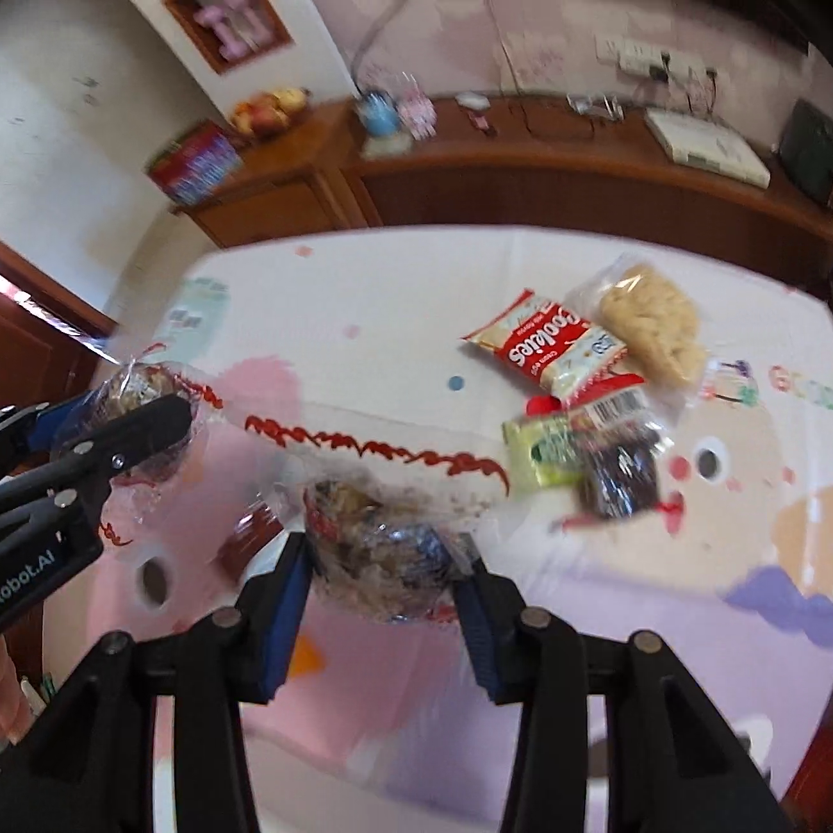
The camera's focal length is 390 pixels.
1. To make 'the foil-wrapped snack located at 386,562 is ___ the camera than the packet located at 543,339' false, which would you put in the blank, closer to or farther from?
Farther from
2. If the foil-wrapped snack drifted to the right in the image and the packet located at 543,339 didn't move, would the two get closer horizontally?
Yes
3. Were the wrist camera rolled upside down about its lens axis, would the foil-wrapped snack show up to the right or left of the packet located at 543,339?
Right
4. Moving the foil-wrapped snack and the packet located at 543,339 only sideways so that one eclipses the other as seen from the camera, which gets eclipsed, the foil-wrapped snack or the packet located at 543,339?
The packet
